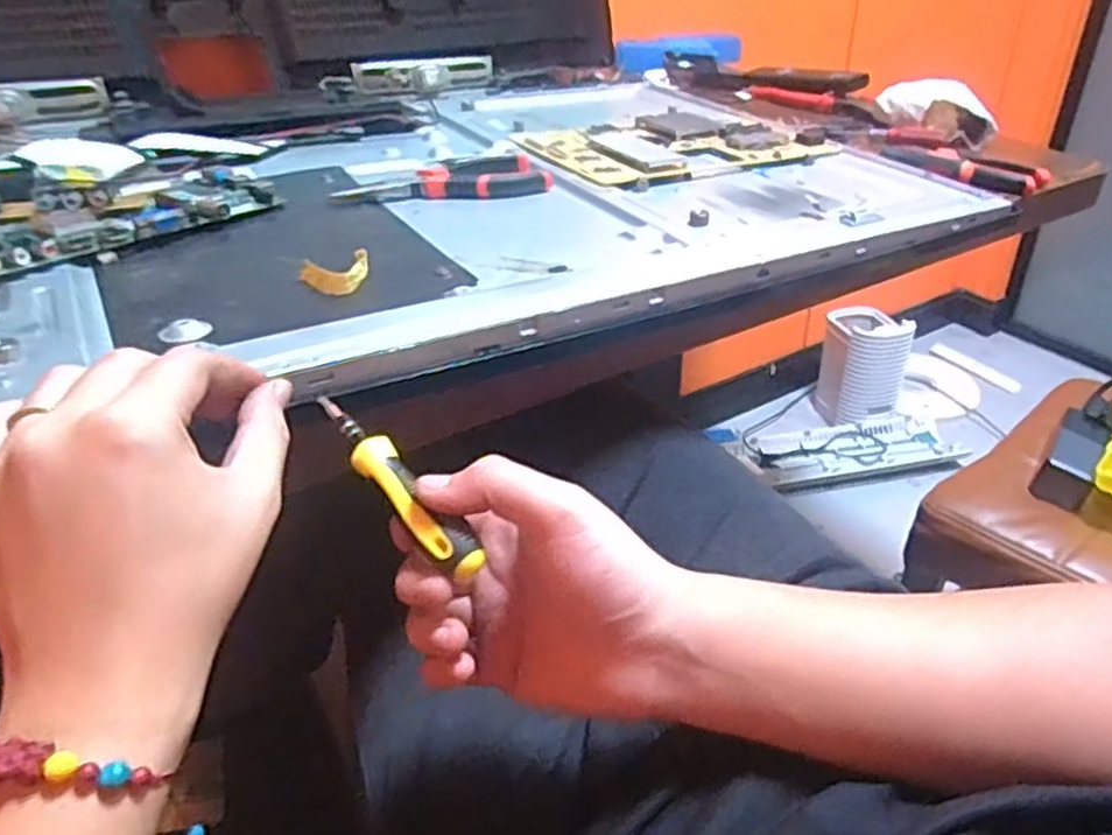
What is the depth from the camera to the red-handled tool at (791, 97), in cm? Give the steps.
Edge pixels: (747, 92), (836, 102)
True size across the view ≈ 11.5 cm
Apparent size = sqrt((836 - 747)^2 + (102 - 92)^2) = 90 px
Focal length ≈ 780 px
Distance = focal length * true size / apparent size = 780 * 11.5 / 90 = 99.7 cm
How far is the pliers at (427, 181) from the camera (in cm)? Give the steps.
Edge pixels: (329, 196), (553, 176)
True size across the view ≈ 17.2 cm
Apparent size = sqrt((553 - 329)^2 + (196 - 176)^2) = 225 px
Distance = focal length * true size / apparent size = 780 * 17.2 / 225 = 59.6 cm
